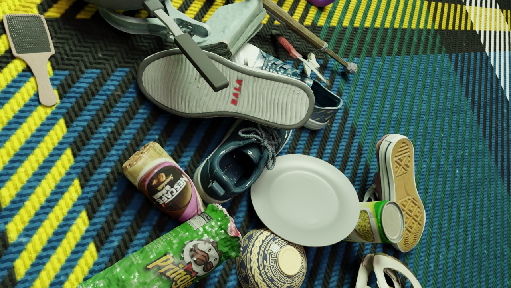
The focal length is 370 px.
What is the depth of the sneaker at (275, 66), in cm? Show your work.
Edge pixels: (246, 43), (330, 119)
Actual size across the view ≈ 20.3 cm
Size in pixels = √((330 - 246)² + (119 - 43)²) = 113 px
Depth = focal length · actual size / size in pixels = 370 · 20.3 / 113 = 66.5 cm
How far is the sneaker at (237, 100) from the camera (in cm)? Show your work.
Edge pixels: (137, 77), (314, 98)
Actual size across the view ≈ 27.6 cm
Size in pixels = √((314 - 137)² + (98 - 77)²) = 178 px
Depth = focal length · actual size / size in pixels = 370 · 27.6 / 178 = 57.4 cm
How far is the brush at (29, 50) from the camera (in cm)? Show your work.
Edge pixels: (22, 13), (49, 106)
Actual size across the view ≈ 12.8 cm
Size in pixels = √((49 - 22)² + (106 - 13)²) = 97 px
Depth = focal length · actual size / size in pixels = 370 · 12.8 / 97 = 48.8 cm
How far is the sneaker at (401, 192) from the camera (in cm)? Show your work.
Edge pixels: (383, 135), (404, 252)
Actual size across the view ≈ 22.8 cm
Size in pixels = √((404 - 383)² + (252 - 135)²) = 119 px
Depth = focal length · actual size / size in pixels = 370 · 22.8 / 119 = 70.9 cm
